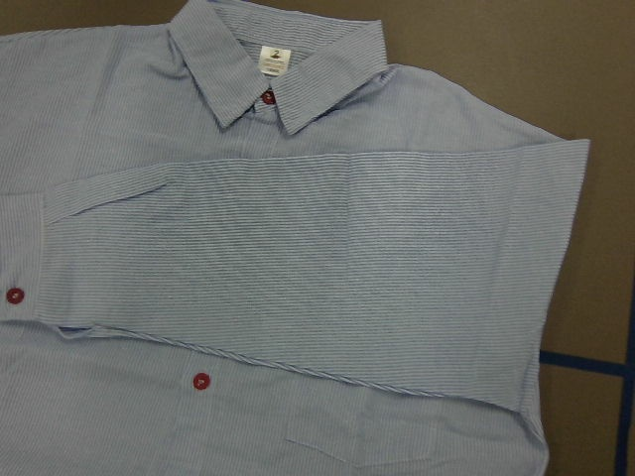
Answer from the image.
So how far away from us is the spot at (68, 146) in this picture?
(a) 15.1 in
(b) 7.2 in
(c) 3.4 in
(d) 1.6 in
(a)
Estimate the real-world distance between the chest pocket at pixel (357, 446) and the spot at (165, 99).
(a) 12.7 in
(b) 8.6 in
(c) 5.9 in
(a)
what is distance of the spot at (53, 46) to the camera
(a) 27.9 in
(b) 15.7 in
(b)
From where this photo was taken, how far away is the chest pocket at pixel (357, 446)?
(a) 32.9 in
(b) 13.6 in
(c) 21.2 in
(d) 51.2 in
(b)
